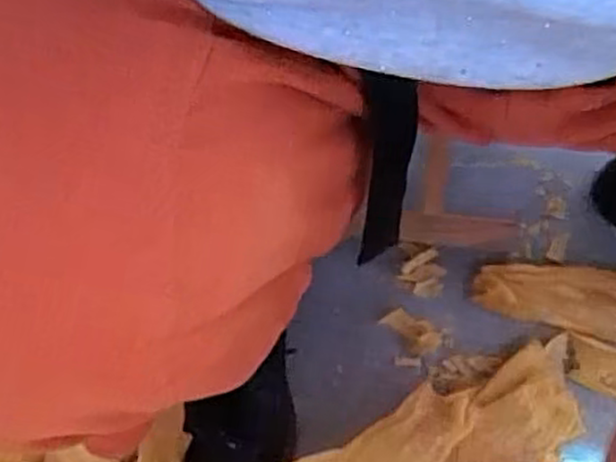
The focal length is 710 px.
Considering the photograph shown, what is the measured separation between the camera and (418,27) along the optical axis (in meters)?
0.245

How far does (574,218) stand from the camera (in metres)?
0.683

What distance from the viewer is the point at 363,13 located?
0.239 metres

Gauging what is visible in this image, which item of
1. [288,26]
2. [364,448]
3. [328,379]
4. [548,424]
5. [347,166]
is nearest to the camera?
[288,26]

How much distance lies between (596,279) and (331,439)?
27.6 centimetres

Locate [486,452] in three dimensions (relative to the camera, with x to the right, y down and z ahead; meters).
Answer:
(0.138, 0.171, 0.550)

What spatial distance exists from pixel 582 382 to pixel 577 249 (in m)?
0.127

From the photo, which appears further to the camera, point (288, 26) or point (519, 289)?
point (519, 289)

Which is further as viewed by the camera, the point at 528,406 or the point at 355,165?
the point at 528,406

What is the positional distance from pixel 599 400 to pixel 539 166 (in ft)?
0.777

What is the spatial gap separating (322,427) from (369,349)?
0.080 meters

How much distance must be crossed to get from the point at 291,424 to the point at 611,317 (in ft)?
0.963

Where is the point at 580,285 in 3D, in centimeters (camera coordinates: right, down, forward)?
(24.5, 4.9, 63.7)

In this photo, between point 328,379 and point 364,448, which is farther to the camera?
point 328,379

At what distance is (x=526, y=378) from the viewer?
592 mm

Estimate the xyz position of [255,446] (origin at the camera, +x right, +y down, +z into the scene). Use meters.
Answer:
(-0.042, 0.174, 0.577)

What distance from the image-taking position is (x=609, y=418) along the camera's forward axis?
594 millimetres

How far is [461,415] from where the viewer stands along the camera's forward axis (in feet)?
1.786

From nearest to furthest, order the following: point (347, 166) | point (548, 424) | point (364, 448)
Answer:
point (347, 166) < point (364, 448) < point (548, 424)

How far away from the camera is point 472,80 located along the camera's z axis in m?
0.259

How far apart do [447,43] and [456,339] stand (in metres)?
0.426

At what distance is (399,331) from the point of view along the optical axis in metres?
0.638

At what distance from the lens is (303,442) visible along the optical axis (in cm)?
60.0
